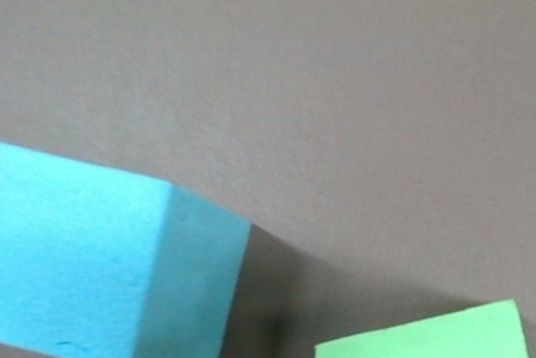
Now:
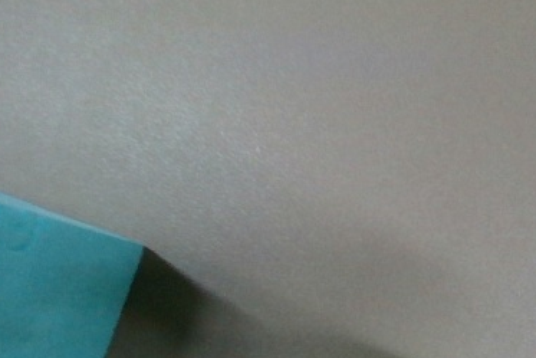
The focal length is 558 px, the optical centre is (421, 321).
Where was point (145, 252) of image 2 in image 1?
[253, 227]
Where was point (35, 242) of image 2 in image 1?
[191, 216]
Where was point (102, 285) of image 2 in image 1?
[227, 254]
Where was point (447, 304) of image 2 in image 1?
[503, 242]
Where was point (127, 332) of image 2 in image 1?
[244, 294]
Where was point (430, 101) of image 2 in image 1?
[472, 79]
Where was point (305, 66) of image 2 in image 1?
[367, 62]
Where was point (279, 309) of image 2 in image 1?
[366, 262]
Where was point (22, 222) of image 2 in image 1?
[185, 200]
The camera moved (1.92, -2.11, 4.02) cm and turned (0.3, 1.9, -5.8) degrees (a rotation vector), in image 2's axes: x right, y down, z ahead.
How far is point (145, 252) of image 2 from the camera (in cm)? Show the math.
Match in image 1: (253, 227)
Lens distortion: small
Without the rotation = (253, 227) rotated by (-0.3, -1.9, 5.8) degrees = (243, 211)
Parallax in x = 243 - 145 = 98 px
Pixels from centre = 243 - 421 = -178 px
Depth = (focal length · move right - pixels from centre · move ahead) / parallax = (558 · 1.92 - (-178) · 4.02) / 98 = (1071.36 - (-715.56)) / 98 = 1786.92 / 98 = 18.2 cm
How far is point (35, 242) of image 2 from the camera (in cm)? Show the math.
Match in image 1: (191, 216)
Lens distortion: too large to triangulate
Depth by eye ≈ 13.7 cm
